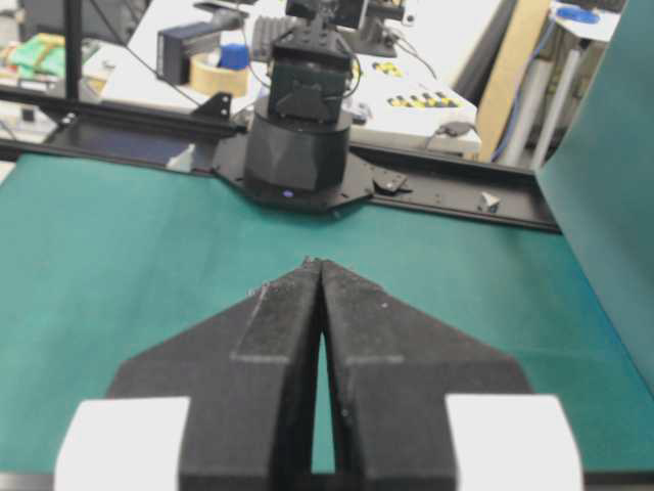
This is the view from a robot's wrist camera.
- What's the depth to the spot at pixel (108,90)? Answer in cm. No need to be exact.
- It's about 99 centimeters away.
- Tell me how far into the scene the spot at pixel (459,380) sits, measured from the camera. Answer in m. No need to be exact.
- About 0.08 meters from the camera.
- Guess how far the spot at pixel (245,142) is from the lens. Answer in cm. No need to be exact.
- It's about 87 centimeters away.
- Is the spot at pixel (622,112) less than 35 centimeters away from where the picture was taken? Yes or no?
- No.
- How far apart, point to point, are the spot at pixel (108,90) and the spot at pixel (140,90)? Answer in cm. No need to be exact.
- Estimated: 5 centimeters.
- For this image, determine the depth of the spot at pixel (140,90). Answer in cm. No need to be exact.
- It's 101 centimeters away.
